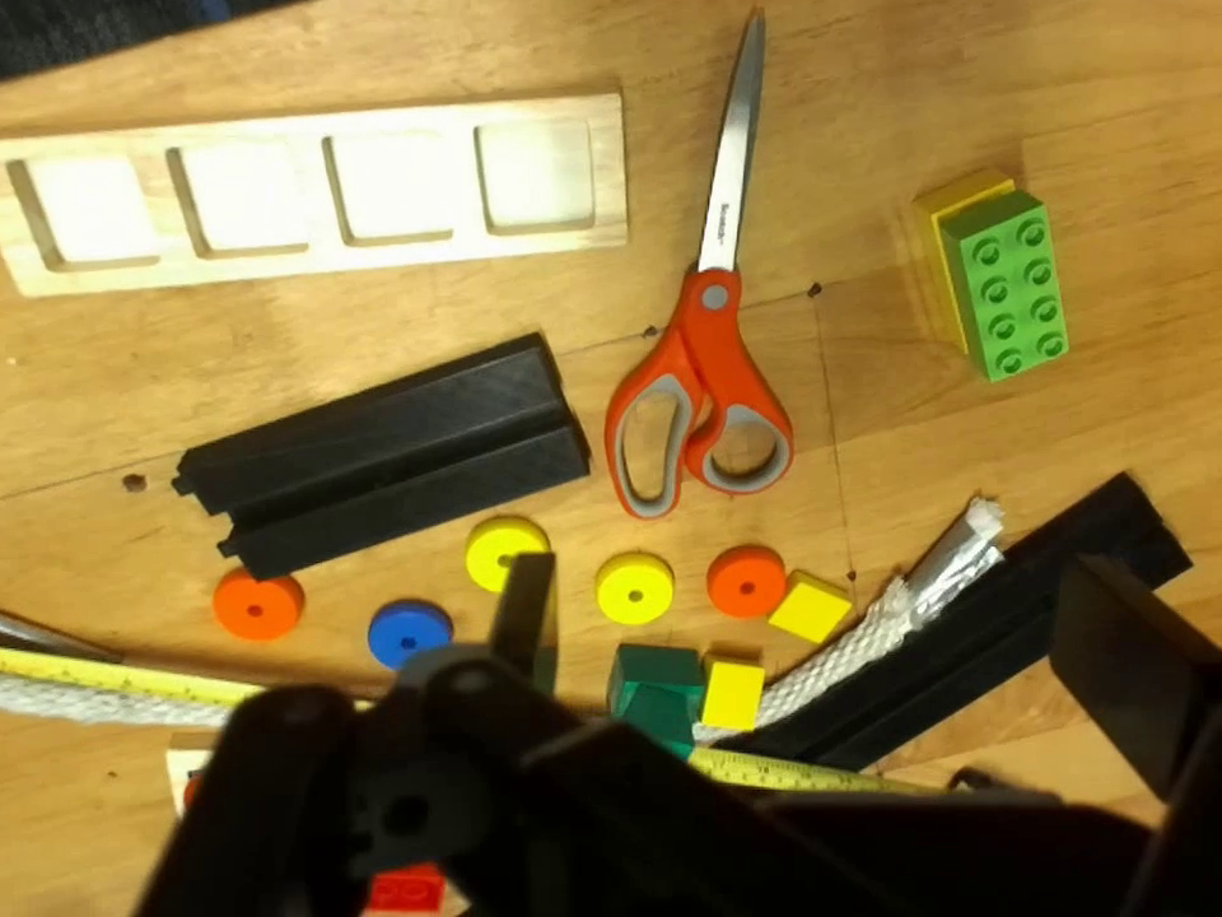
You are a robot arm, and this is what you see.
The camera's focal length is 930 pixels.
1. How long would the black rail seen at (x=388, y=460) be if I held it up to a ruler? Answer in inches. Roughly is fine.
6 inches
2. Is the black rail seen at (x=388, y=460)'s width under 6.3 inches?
yes
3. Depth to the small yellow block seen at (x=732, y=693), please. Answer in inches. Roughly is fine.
18 inches
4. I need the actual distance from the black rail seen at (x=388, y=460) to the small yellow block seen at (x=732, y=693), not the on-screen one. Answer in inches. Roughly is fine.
8 inches
